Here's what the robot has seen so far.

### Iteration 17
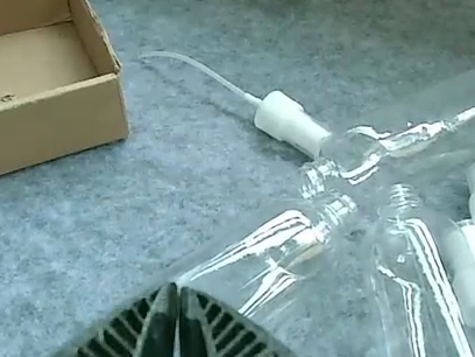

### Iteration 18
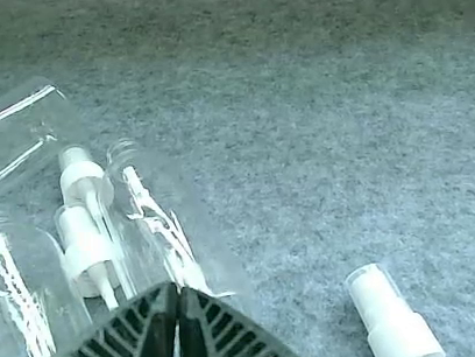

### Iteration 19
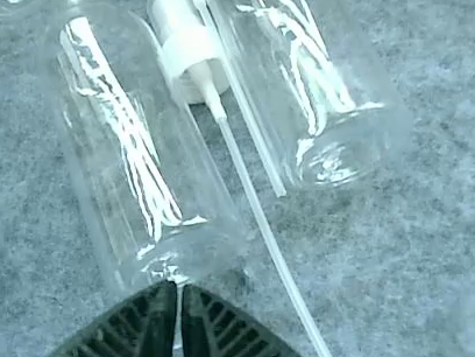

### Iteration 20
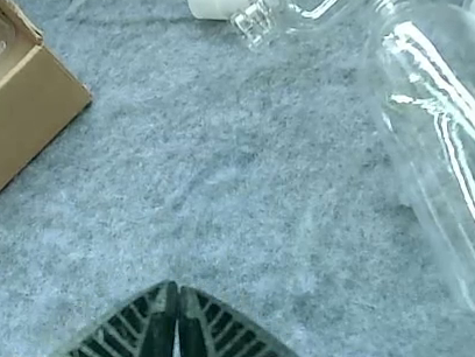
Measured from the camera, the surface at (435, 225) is seventeen centimetres away.
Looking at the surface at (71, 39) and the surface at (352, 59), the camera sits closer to the surface at (352, 59).
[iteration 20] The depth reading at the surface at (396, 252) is seventeen centimetres.
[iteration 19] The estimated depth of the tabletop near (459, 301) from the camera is fifteen centimetres.
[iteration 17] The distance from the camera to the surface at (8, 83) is thirty-three centimetres.
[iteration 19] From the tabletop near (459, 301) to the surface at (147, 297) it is nine centimetres.
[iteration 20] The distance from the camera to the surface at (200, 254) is twenty centimetres.
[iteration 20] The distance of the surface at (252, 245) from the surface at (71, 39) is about nineteen centimetres.
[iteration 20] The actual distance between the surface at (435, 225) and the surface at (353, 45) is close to nine centimetres.
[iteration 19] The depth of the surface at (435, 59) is nineteen centimetres.
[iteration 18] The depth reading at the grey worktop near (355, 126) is thirty centimetres.
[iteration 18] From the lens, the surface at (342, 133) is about twenty-nine centimetres away.
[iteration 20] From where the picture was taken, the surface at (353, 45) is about twenty-two centimetres away.
